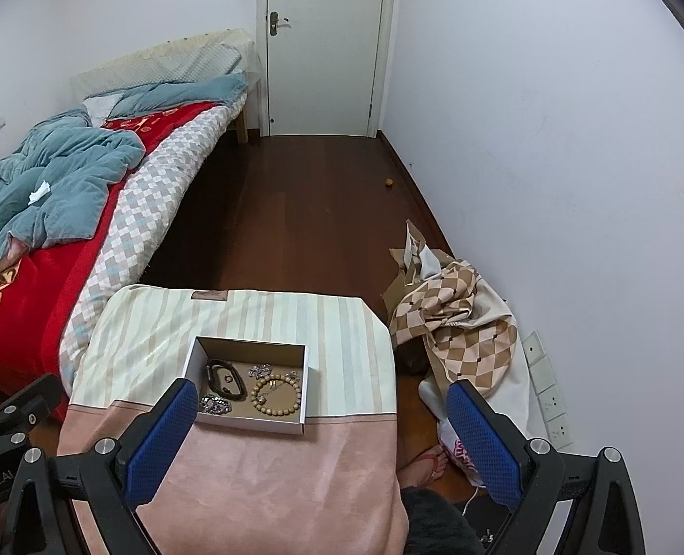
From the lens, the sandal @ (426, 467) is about 702 millimetres away.
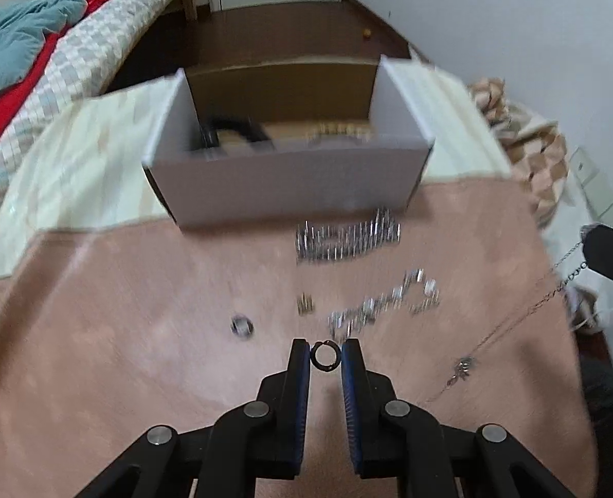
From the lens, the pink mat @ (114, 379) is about 170 millimetres away.
